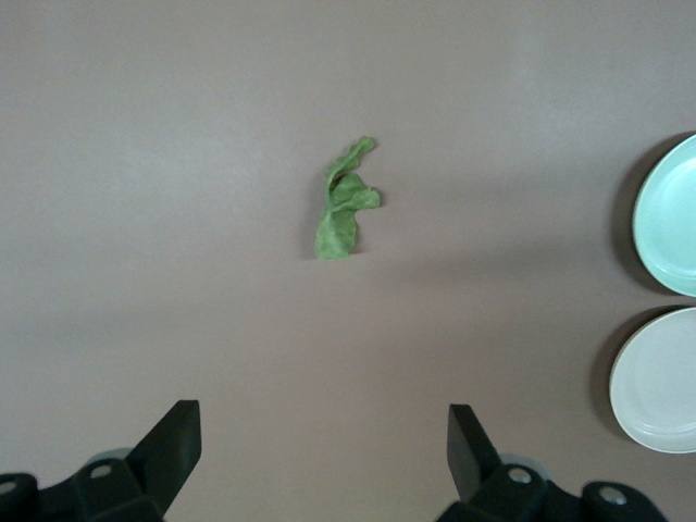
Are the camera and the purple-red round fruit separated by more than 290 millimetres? Not in frame
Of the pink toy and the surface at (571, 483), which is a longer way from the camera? Not in frame
Give a pixel on a mint plate, and its distance along the optical axis in mm. (670, 218), 491 millimetres
How far off is the surface at (587, 393) from whoever took this picture? 546 millimetres
